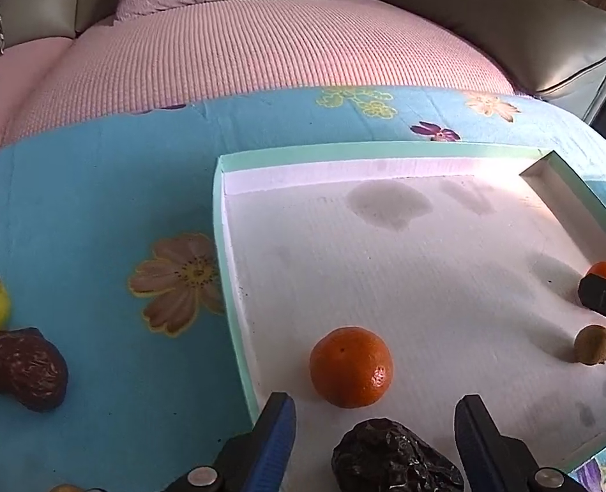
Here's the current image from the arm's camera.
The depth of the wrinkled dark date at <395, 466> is 12.2 centimeters.
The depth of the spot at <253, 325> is 19.4 centimeters.
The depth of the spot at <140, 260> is 22.4 centimeters.
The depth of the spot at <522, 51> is 51.3 centimeters.
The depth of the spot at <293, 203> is 25.7 centimeters.
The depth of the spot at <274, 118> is 33.1 centimeters.
